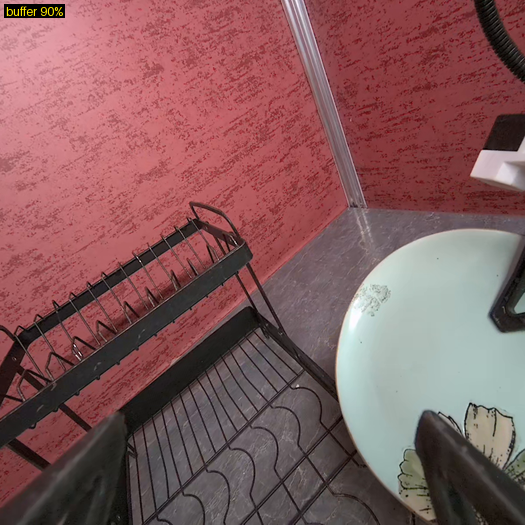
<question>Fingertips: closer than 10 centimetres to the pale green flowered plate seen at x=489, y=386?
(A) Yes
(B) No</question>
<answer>(B)</answer>
